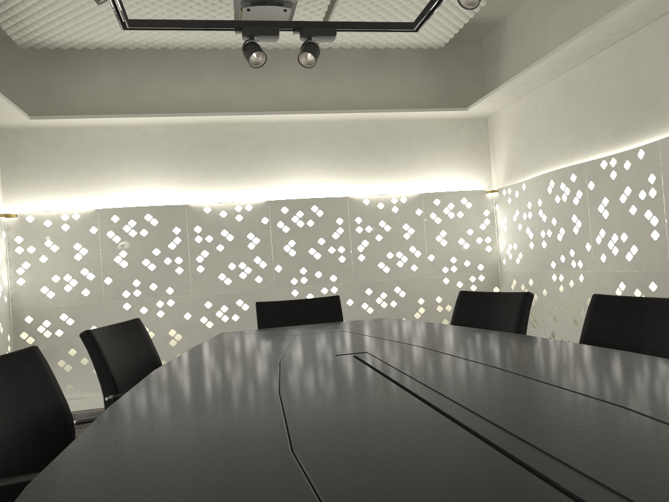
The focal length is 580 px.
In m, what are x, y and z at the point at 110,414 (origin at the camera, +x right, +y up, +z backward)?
(-0.43, -0.31, -1.11)

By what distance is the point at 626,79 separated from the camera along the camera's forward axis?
316cm

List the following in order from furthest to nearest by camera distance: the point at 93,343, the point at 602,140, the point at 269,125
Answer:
the point at 269,125
the point at 602,140
the point at 93,343

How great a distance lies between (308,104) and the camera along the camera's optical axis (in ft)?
14.8

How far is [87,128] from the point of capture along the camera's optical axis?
165 inches

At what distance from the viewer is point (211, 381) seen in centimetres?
137

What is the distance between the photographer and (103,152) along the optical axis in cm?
420

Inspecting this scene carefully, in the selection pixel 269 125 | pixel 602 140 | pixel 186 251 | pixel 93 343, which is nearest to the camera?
pixel 93 343

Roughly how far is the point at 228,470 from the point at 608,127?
3.25 m

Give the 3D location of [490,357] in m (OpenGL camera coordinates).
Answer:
(0.38, -0.26, -1.42)

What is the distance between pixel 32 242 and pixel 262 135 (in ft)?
5.87

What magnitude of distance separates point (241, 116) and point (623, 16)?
2488 mm

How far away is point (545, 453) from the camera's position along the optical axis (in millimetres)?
737

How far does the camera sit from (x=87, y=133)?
13.7 feet

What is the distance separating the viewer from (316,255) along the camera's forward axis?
14.7 ft

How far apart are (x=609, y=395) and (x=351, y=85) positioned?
391 cm

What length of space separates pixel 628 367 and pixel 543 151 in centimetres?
306

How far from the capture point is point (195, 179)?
432 cm

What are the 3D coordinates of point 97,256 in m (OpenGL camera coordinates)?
(-1.65, -0.04, -4.03)

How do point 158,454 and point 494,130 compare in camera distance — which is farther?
point 494,130

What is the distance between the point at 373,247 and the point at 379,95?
4.02 feet

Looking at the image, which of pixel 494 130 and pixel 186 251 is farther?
pixel 494 130

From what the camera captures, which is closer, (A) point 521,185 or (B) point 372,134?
(A) point 521,185
